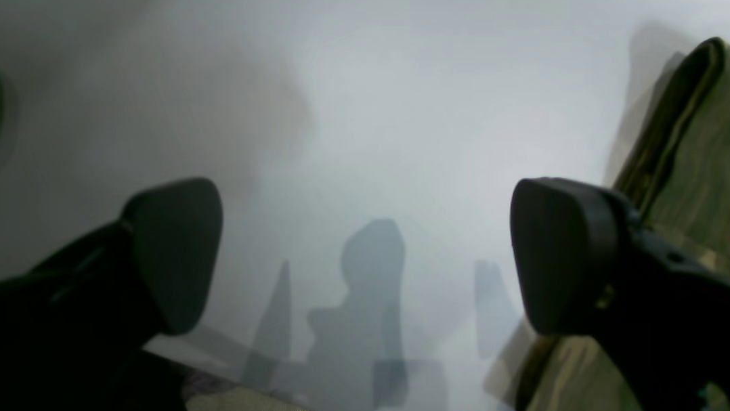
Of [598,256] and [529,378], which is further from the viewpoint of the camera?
[529,378]

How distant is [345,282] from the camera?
0.189 m

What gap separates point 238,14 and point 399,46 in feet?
0.296

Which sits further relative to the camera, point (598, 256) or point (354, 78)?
point (354, 78)

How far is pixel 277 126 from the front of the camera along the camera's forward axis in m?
0.200

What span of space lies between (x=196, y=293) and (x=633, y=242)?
0.292 feet

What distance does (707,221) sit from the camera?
168 mm

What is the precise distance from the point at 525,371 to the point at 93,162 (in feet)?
0.843

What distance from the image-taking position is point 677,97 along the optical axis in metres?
0.176

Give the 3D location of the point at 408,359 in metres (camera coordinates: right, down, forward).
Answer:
(0.022, 0.079, 0.183)

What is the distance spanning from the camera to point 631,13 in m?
0.188

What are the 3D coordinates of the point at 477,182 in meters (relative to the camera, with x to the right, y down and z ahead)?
(0.057, -0.012, 0.187)

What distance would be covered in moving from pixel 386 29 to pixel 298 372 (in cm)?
18.5

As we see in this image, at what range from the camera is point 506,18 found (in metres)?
0.193

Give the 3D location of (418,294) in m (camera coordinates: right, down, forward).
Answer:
(0.027, 0.045, 0.185)

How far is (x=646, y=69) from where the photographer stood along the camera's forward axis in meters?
0.185

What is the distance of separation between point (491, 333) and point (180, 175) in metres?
0.184

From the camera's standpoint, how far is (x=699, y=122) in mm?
167

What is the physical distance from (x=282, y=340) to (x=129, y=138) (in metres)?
0.139

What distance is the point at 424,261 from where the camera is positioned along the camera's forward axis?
186 mm

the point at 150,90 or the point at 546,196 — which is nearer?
the point at 546,196
